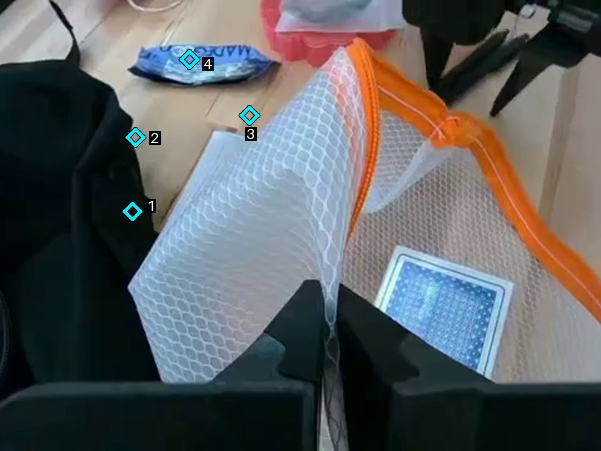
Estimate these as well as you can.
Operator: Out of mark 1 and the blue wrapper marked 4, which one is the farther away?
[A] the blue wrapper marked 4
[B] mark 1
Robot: [A]
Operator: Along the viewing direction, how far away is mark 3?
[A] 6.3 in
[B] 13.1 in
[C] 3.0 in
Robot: [B]
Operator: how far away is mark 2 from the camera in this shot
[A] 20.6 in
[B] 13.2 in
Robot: [B]
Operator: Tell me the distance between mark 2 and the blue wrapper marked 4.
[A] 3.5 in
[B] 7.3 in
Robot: [A]
